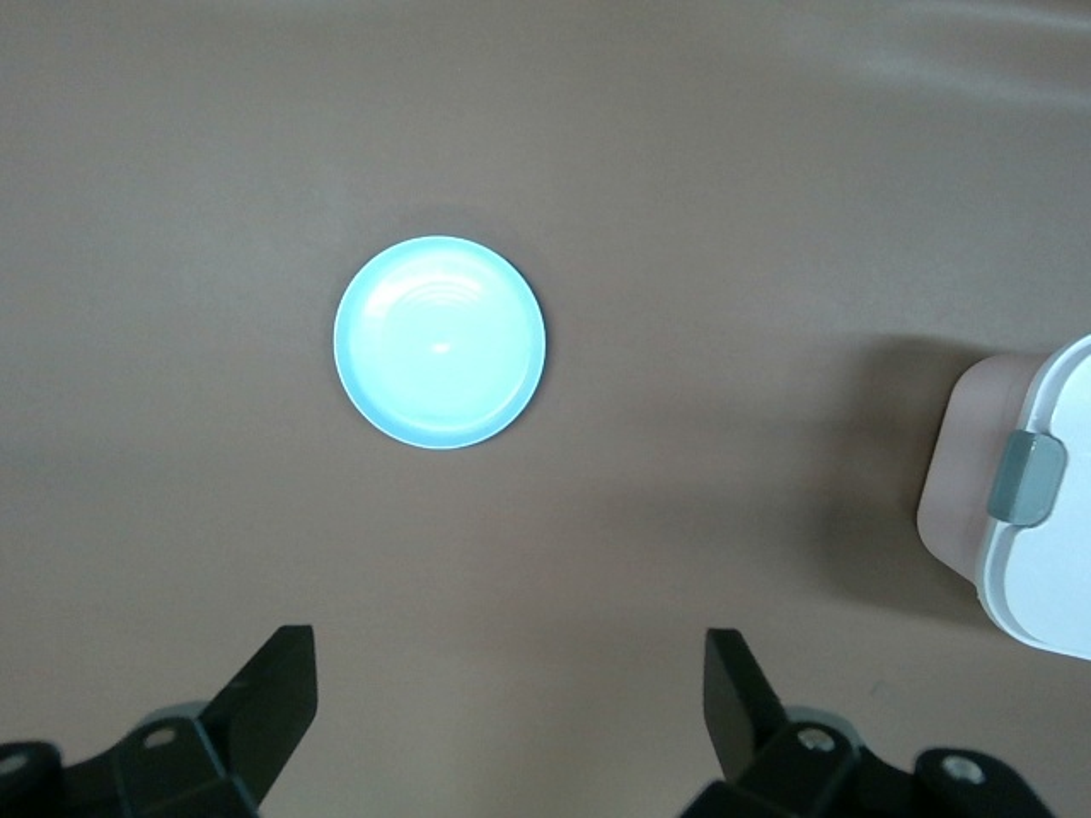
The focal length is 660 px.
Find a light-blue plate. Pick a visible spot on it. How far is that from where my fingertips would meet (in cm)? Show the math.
Where the fingertips would meet: at (509, 666), depth ≈ 16.4 cm
Light-blue plate: at (437, 328), depth ≈ 59.1 cm
Ahead = object depth - fingertip depth = 59.1 - 16.4 = 42.7 cm
Right of the fingertips ≈ -9.1 cm
Down from the fingertips ≈ -14.1 cm
Distance = √(ahead² + right² + down²) = √(42.7² + (-9.1)² + (-14.1)²) = 45.9 cm
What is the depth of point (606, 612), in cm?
62.8
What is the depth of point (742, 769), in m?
0.118
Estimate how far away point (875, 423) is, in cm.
60.6
